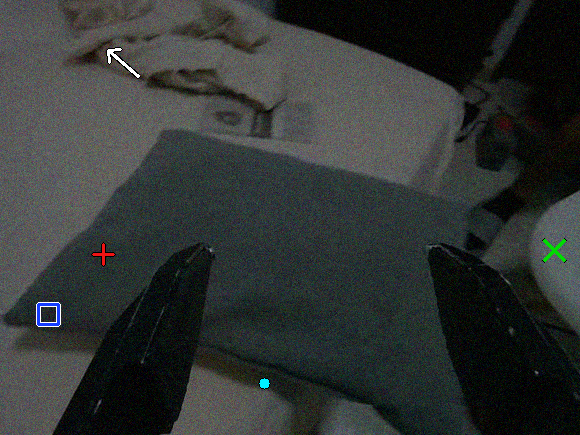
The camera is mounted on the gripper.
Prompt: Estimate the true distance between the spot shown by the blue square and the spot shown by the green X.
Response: Roughly 25.9 inches.

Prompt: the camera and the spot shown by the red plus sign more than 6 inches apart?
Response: yes

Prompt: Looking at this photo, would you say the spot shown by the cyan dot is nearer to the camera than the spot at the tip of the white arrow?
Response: yes

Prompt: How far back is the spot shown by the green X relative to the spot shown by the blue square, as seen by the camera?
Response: Something like 10.9 inches.

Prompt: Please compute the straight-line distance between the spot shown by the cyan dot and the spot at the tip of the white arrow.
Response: Straight line: 29.0 inches.

